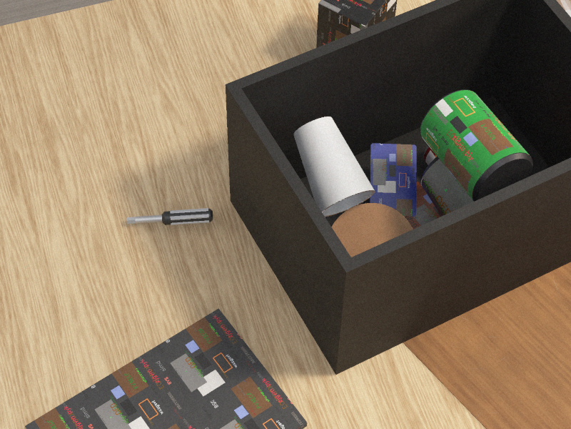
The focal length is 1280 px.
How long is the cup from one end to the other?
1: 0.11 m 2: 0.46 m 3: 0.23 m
1: 0.11 m
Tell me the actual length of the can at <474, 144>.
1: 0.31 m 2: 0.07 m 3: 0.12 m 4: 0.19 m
3: 0.12 m
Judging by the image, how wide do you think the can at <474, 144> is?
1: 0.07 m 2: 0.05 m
1: 0.07 m
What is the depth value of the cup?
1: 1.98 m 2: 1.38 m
2: 1.38 m
